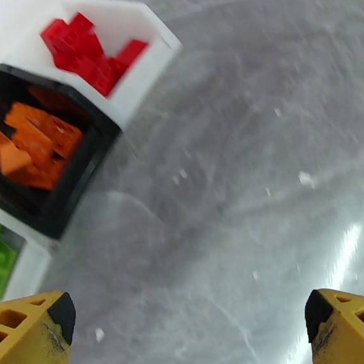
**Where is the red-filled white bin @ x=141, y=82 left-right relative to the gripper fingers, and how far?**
5.1 cm to the left

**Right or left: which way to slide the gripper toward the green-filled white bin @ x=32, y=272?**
left

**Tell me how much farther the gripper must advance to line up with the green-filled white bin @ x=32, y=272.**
8.1 cm

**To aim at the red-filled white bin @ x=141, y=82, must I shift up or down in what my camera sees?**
up

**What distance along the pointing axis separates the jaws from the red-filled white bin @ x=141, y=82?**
21.1 cm

